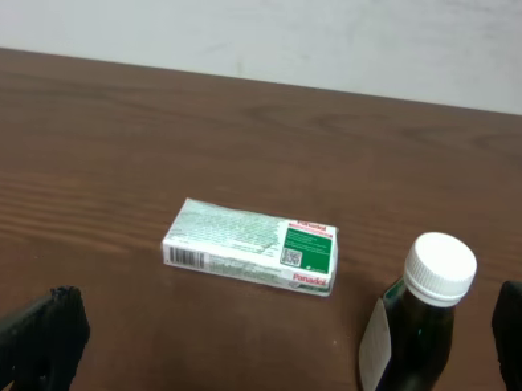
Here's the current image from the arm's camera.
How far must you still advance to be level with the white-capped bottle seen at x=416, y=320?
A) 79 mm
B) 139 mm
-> A) 79 mm
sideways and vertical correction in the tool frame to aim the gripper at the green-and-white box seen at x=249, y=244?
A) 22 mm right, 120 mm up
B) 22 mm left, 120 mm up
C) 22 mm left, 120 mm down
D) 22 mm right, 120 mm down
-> C) 22 mm left, 120 mm down
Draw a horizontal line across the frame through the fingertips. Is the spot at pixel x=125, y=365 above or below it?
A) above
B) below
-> B) below
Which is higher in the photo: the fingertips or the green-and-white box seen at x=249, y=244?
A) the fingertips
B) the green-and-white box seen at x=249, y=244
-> B) the green-and-white box seen at x=249, y=244
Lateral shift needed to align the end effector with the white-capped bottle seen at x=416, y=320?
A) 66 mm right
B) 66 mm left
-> A) 66 mm right
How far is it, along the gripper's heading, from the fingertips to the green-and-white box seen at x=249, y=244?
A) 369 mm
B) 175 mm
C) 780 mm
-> B) 175 mm
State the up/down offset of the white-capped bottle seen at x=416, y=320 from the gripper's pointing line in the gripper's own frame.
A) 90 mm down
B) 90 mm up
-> A) 90 mm down
